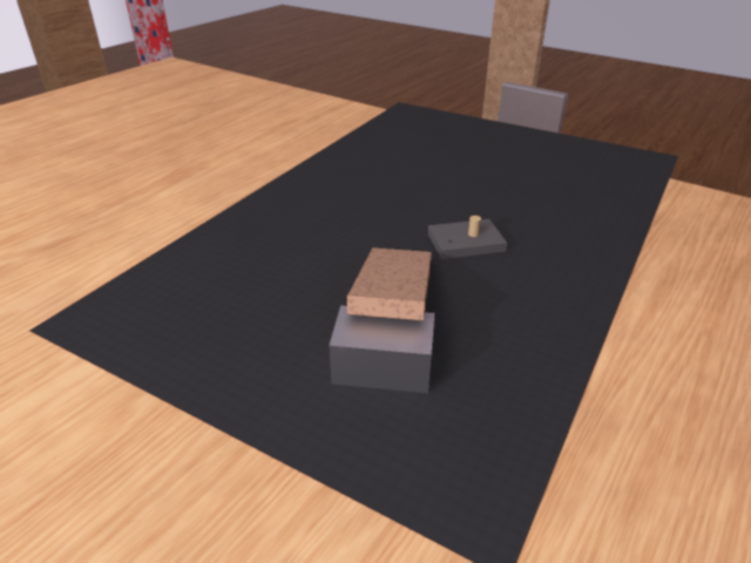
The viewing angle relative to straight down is 54°.
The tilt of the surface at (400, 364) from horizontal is 90°.
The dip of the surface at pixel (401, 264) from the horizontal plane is 18°.
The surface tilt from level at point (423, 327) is 0°.
